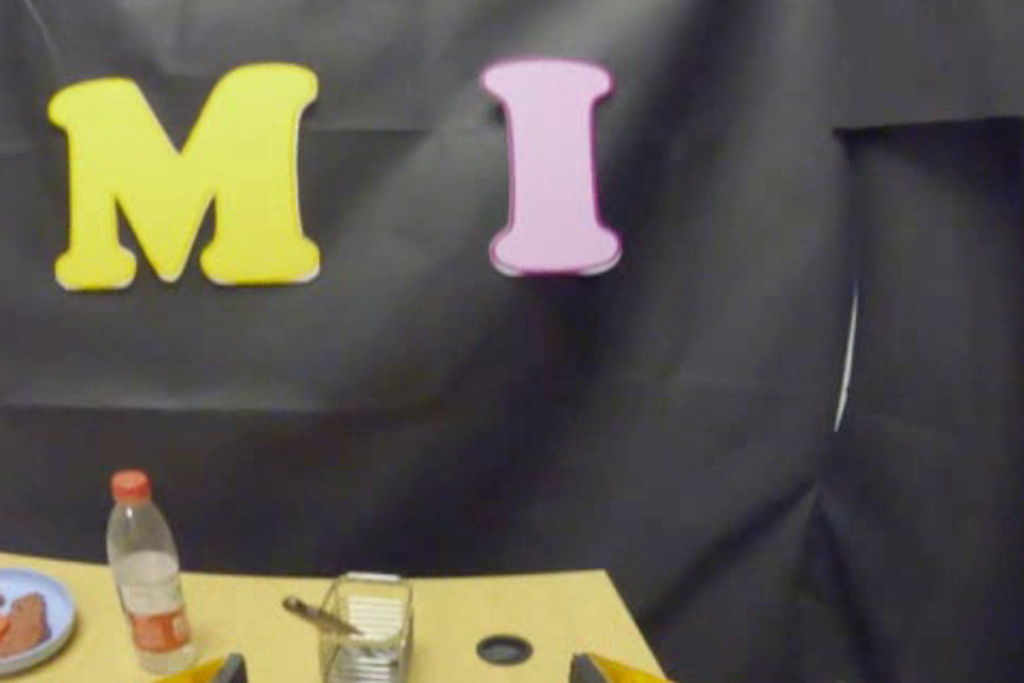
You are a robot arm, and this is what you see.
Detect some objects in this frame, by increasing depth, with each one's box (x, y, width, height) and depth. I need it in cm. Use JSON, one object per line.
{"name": "plastic bottle", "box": [106, 470, 92, 204], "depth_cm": 52.7}
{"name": "yellow letter", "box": [49, 64, 270, 227], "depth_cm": 79.3}
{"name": "pink letter", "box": [481, 60, 141, 217], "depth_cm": 82.1}

